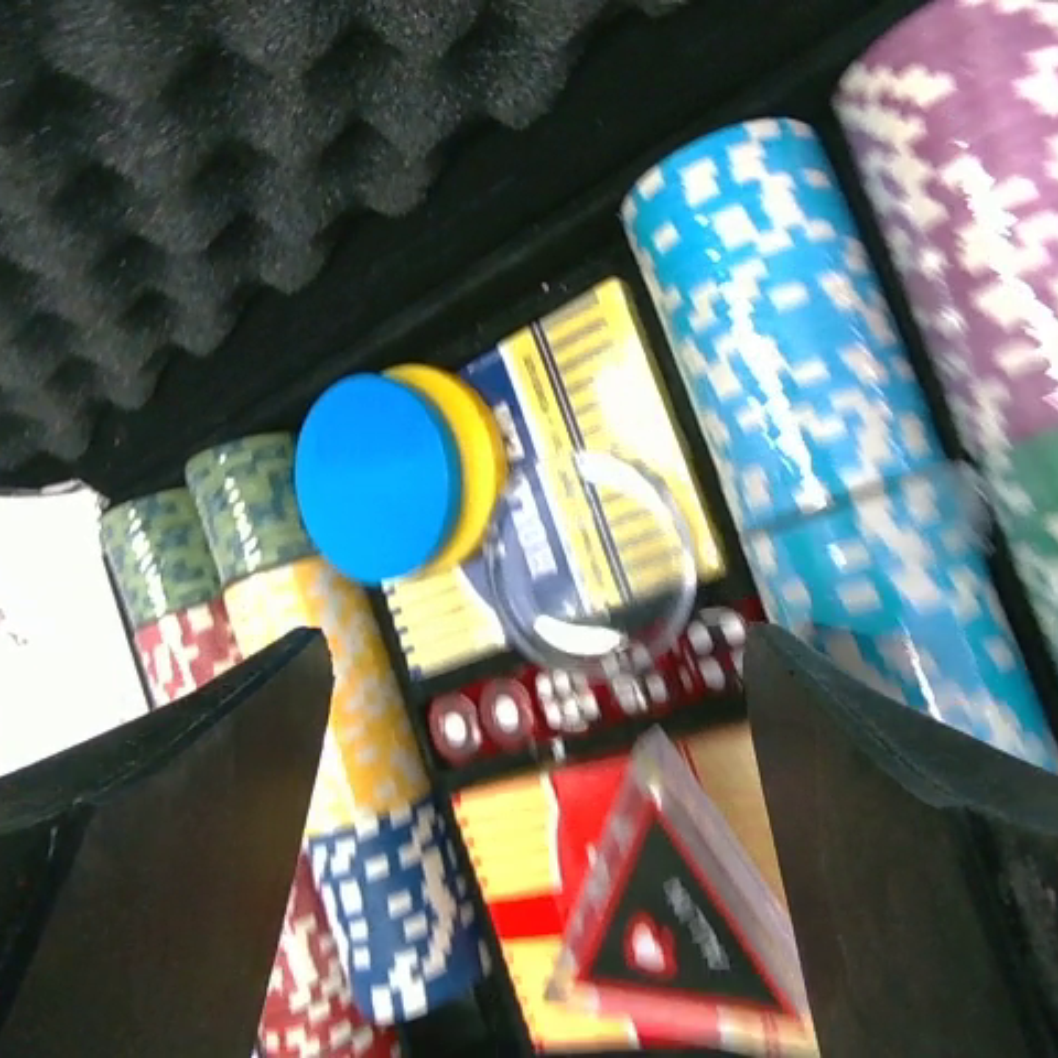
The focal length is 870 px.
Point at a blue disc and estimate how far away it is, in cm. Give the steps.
Pixel: (378, 457)
Edges: (376, 375), (376, 583)
Apparent span = 583 - 375 = 208 px
True span ≈ 4.9 cm
Distance from the camera = focal length * true span / apparent span = 870 * 4.9 / 208 = 20.5 cm
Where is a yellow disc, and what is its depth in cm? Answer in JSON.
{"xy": [470, 419], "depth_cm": 19.8}
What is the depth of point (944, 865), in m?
0.07
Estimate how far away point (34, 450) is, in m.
0.25
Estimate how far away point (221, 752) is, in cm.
10.3
